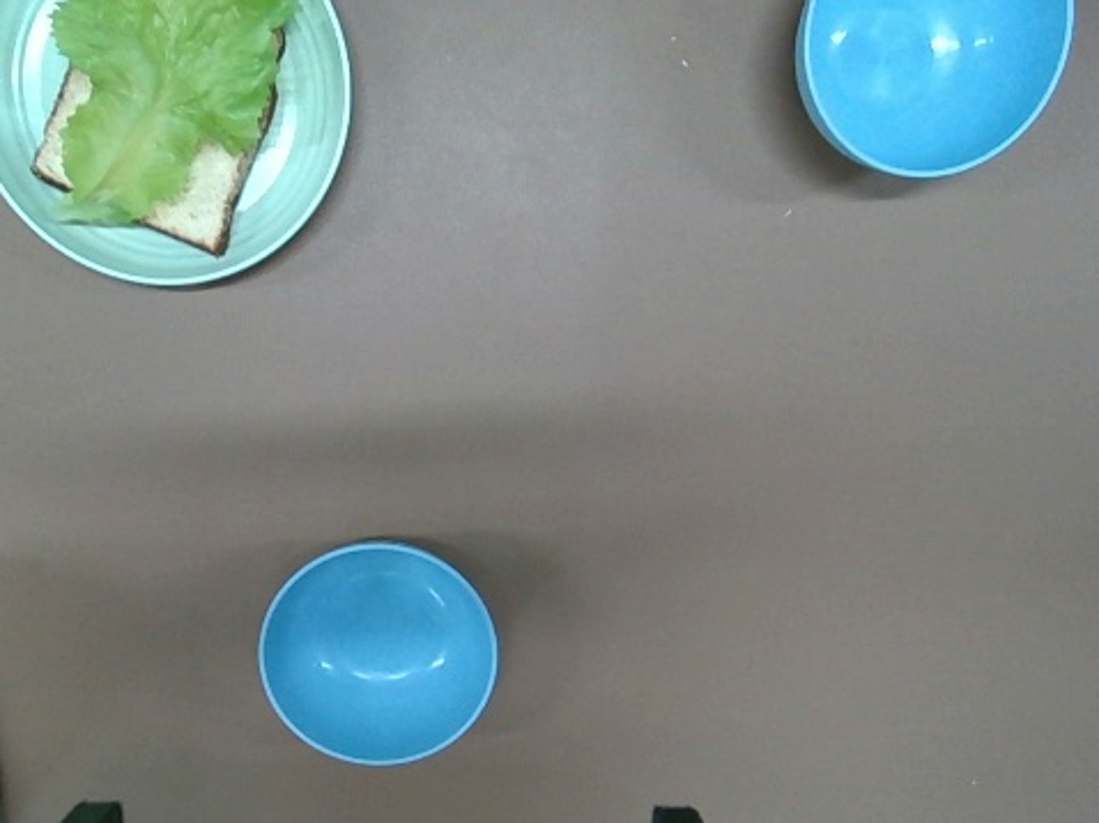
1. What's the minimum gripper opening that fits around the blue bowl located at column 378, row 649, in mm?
133
